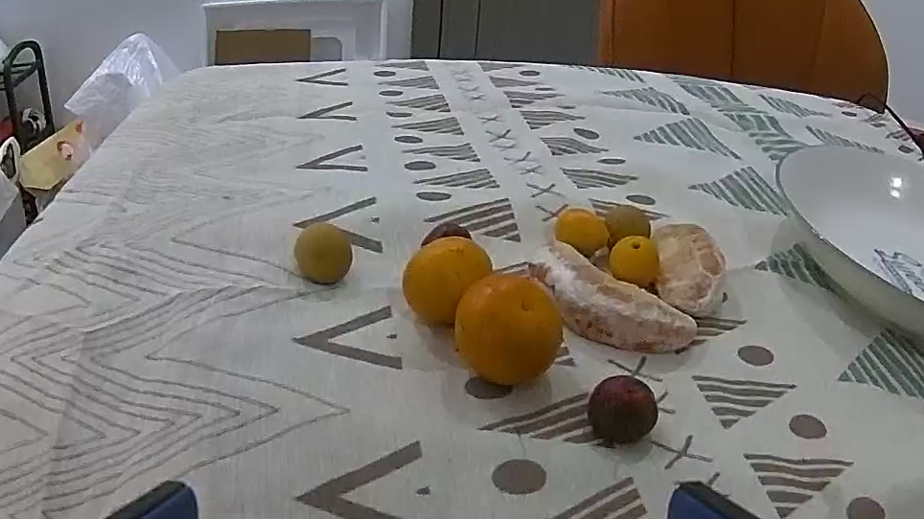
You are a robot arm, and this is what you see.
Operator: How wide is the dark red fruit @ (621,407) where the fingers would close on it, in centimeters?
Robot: 2.6
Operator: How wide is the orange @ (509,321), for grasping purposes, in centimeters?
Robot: 4.0
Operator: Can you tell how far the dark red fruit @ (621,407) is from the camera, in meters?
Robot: 0.248
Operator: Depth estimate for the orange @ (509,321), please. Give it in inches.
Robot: 10.2
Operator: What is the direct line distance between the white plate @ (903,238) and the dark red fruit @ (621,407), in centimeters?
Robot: 29.0
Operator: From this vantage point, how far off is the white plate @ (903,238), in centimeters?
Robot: 39.1
